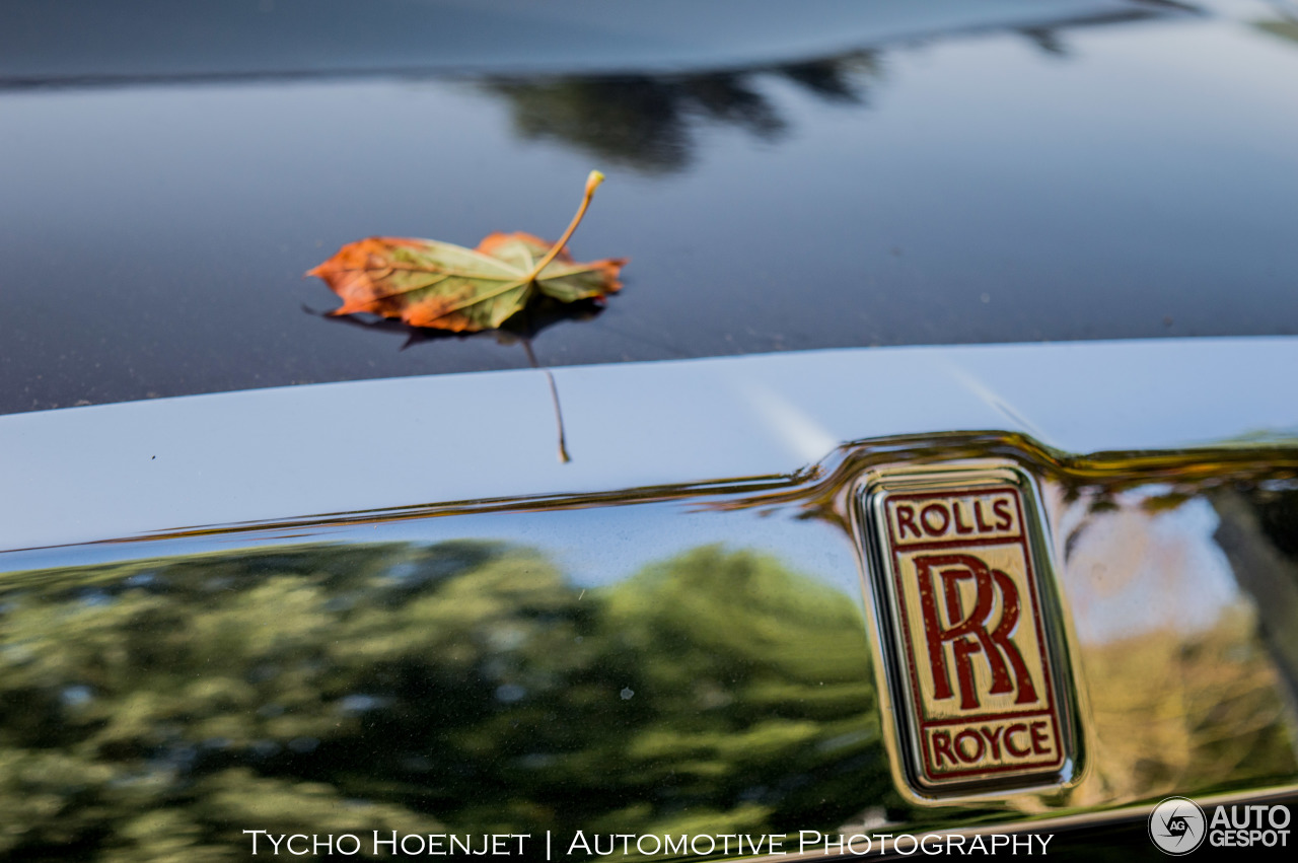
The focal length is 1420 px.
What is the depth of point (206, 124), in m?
0.31
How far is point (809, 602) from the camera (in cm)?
22.0
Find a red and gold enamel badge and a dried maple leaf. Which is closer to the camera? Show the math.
Red and gold enamel badge: at (967, 631), depth ≈ 22.2 cm
Dried maple leaf: at (464, 275), depth ≈ 26.0 cm
Comparison: 22.2 < 26.0
Closer: red and gold enamel badge
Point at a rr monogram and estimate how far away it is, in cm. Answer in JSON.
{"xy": [971, 629], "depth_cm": 22.2}
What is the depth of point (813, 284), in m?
0.27
